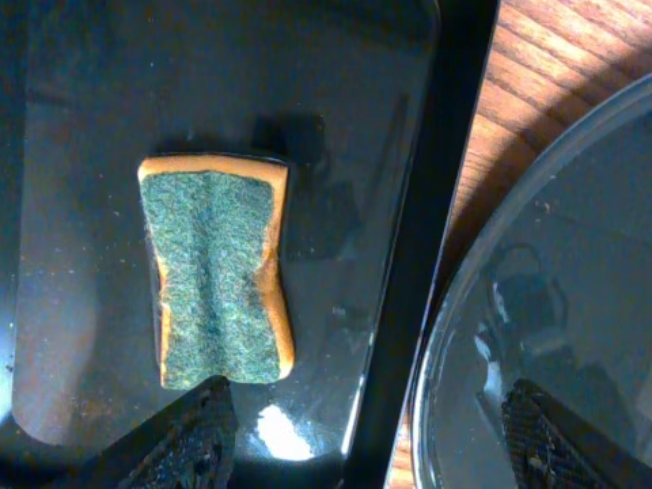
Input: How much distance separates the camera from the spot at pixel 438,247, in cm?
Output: 18.7
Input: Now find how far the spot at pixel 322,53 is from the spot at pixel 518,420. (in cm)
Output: 15.8
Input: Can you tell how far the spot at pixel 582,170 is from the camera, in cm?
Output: 20.6
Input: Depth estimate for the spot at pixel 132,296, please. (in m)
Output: 0.202
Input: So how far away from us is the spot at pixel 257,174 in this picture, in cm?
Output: 17.4
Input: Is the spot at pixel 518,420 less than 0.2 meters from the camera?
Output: yes
